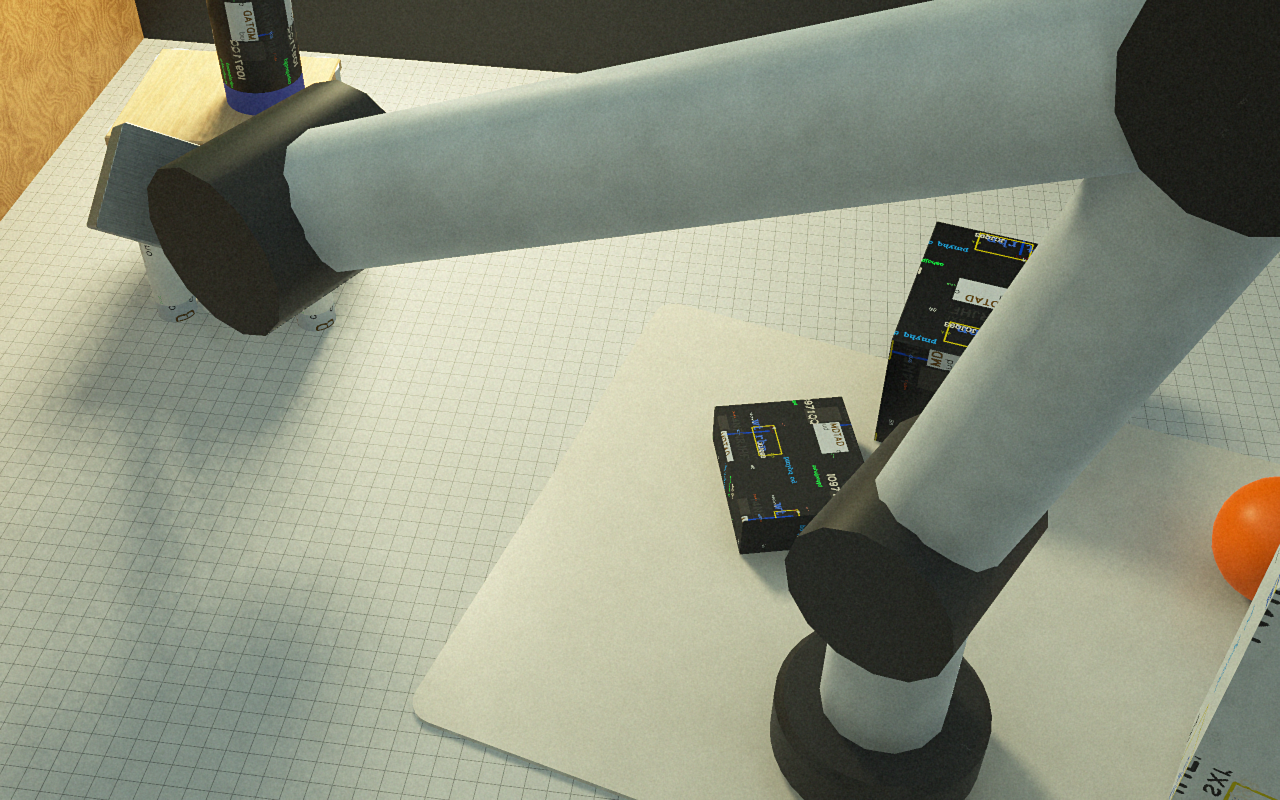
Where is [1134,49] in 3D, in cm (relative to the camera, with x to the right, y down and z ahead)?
(12.7, -9.0, 36.6)

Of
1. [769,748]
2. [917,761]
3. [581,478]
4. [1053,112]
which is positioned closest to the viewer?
[1053,112]

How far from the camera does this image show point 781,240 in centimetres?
98.1

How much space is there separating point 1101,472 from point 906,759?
0.262 metres

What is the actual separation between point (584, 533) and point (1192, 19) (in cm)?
48.7

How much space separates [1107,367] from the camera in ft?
1.461

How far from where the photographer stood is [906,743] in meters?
0.635

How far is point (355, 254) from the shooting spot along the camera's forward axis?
1.814ft

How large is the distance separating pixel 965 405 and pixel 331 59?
539 mm

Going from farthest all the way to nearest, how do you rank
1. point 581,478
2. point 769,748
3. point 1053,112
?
point 581,478 → point 769,748 → point 1053,112

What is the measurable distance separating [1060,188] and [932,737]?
0.523 m

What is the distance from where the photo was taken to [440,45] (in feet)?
3.737

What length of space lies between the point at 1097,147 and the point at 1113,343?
2.80 inches

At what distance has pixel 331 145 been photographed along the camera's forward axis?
21.42 inches

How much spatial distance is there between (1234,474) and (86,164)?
0.805 m

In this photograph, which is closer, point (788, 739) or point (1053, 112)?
point (1053, 112)

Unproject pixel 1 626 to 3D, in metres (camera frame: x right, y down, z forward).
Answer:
(-0.328, 0.116, 0.730)

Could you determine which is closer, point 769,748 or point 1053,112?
point 1053,112

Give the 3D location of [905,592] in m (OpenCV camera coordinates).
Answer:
(0.101, 0.073, 0.542)

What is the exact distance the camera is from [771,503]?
760mm

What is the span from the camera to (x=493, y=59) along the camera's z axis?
1.141 metres

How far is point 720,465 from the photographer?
0.810 metres
